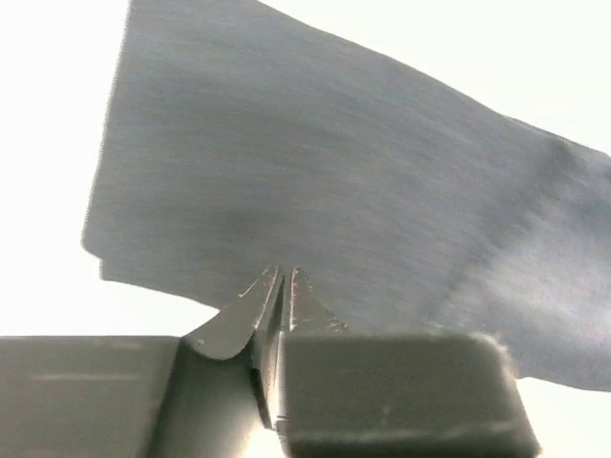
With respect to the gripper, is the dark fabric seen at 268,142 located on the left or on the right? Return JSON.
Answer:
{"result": "left"}
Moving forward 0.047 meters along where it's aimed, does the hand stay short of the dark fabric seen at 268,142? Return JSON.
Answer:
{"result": true}
